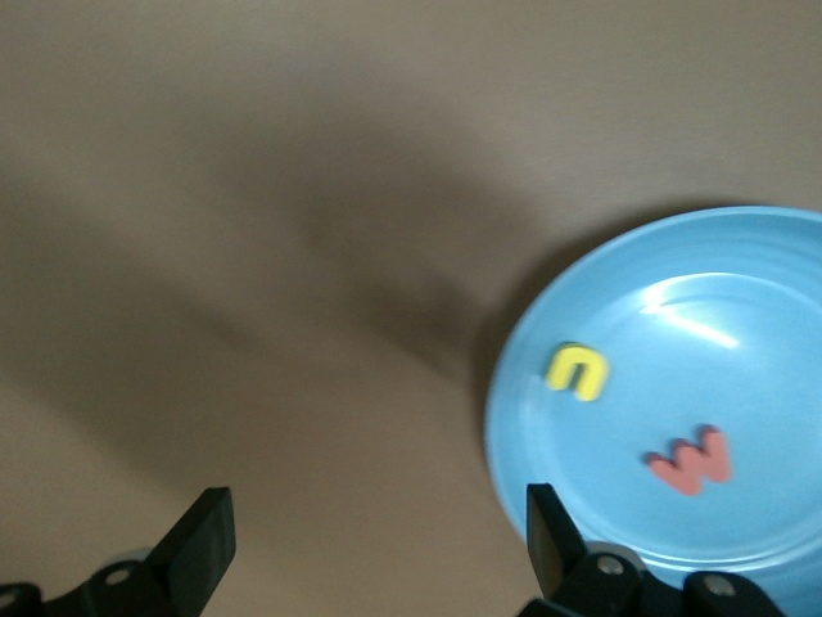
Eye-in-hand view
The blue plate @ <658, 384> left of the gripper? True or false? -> false
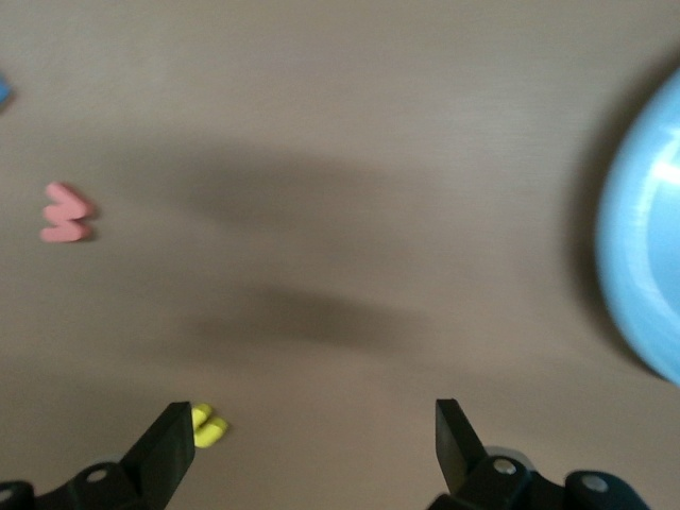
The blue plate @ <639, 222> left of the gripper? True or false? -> false
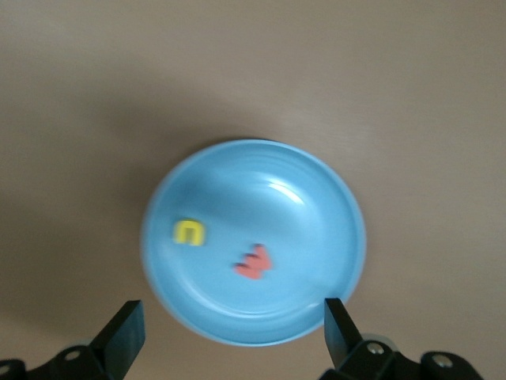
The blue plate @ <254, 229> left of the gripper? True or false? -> false
